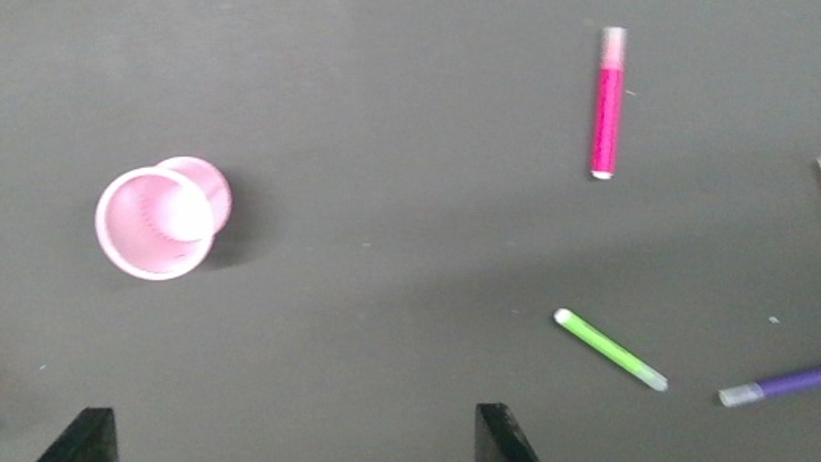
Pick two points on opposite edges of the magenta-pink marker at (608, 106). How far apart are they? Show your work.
True span ≈ 13.4 cm
Opposite edges: (603, 179), (615, 28)
Apparent span = √((615 − 603)² + (179 − 28)²) = 151 px
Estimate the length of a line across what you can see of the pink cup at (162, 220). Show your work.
True span ≈ 12.2 cm
Opposite edges: (98, 240), (230, 201)
Apparent span = √((230 − 98)² + (240 − 201)²) = 138 px
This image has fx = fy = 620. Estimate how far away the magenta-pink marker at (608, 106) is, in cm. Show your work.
Depth = focal length × true span / apparent span = 620 × 13.4 / 151 = 55.0 cm
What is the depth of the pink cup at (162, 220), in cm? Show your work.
Depth = focal length × true span / apparent span = 620 × 12.2 / 138 = 54.8 cm
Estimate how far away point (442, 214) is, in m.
0.575
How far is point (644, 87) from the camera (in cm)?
55.0
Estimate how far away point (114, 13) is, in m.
0.540
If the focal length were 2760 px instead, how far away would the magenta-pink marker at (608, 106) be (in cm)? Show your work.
Depth = focal length × true span / apparent span = 2760 × 13.4 / 151 = 244.9 cm
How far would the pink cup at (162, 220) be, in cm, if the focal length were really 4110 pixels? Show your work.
Depth = focal length × true span / apparent span = 4110 × 12.2 / 138 = 363.3 cm
